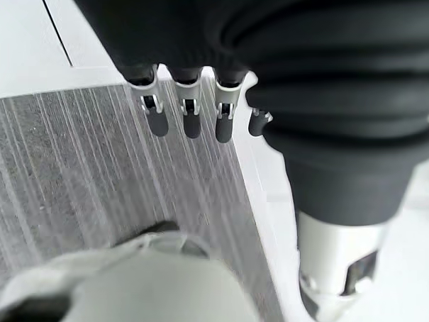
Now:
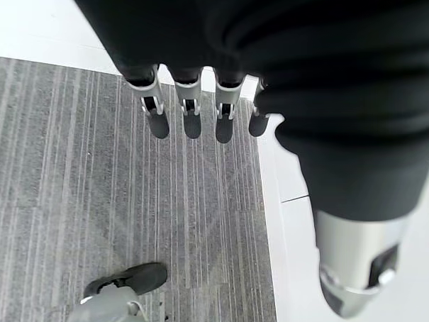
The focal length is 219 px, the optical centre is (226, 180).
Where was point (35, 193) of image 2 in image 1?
[3, 271]
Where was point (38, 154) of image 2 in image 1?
out of view
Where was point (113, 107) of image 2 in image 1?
[47, 140]
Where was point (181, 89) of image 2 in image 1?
on the gripper
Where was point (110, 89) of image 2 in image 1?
[33, 117]
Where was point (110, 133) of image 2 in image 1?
[56, 175]
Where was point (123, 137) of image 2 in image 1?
[74, 175]
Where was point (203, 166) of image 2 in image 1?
[177, 177]
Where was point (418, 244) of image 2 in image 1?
[410, 281]
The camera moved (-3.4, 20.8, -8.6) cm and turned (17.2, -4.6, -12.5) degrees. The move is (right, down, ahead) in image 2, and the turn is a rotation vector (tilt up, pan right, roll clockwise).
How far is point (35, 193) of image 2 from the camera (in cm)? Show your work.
Match in image 1: (3, 271)
Lens distortion: small
Without the rotation = (3, 271) rotated by (-17.2, 4.6, 12.5) degrees = (-14, 292)
Shift in y = 292 − 193 = 99 px
Pixels from centre = 292 − 180 = 112 px
Depth = (focal length × move down − pixels from centre × move ahead) ÷ shift = (219 × 20.8 − 112 × (-8.6)) ÷ 99 = (4555.2 − (-963.2)) ÷ 99 = 5518.4 ÷ 99 = 55.7 cm
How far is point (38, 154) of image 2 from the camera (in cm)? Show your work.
Match in image 1: out of view, so can't triangulate
Depth by eye ≈ 57.8 cm
